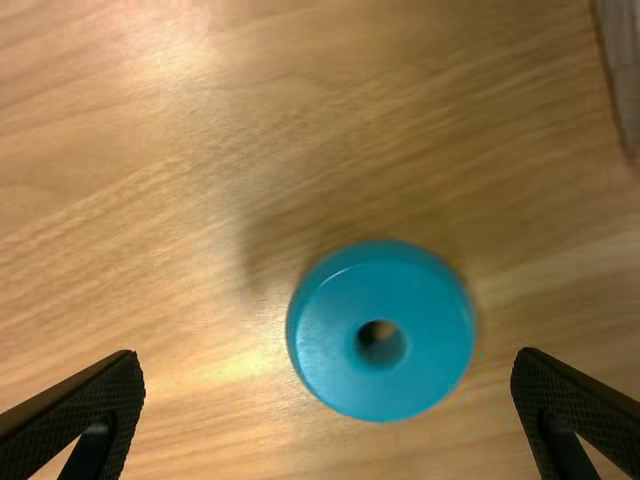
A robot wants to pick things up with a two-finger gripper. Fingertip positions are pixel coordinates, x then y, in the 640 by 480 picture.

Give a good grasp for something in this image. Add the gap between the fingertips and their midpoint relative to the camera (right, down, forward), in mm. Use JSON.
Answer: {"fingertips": [[260, 335], [497, 303]], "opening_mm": 85, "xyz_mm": [19, 29, 139]}

